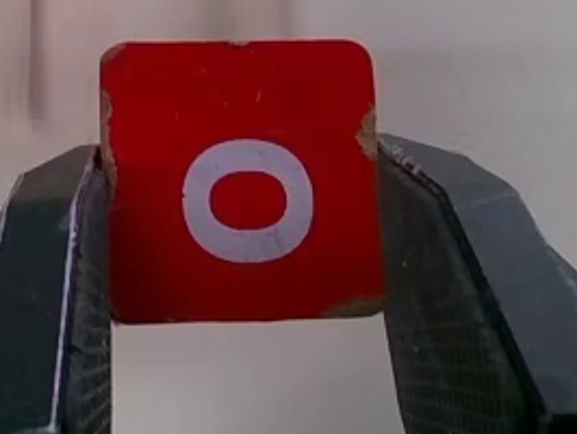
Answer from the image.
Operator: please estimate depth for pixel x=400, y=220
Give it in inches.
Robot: 3.6 inches
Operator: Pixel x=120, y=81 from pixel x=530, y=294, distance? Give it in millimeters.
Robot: 52 millimeters
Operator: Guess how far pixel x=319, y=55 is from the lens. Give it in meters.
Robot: 0.102 meters
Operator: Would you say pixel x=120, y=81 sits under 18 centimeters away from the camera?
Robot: yes
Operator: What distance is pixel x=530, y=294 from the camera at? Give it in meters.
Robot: 0.070 meters
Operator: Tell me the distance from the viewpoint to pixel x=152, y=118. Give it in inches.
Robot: 3.9 inches
